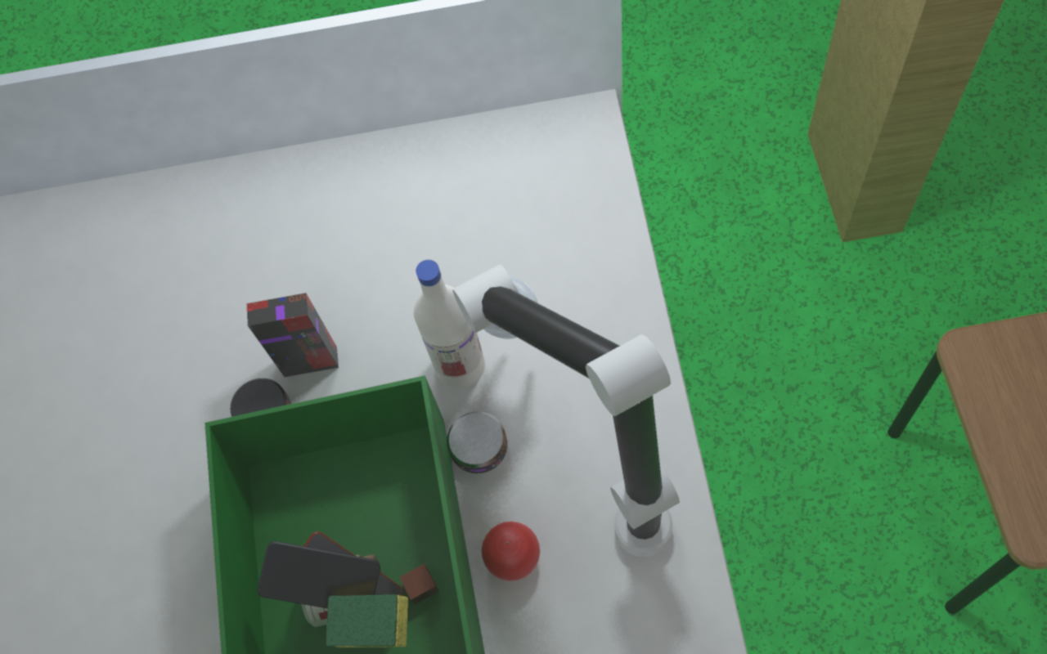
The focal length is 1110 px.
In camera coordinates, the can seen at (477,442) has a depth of 1.6 meters.
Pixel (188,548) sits 1.6 meters from the camera.
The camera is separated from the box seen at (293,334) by 1.6 meters.
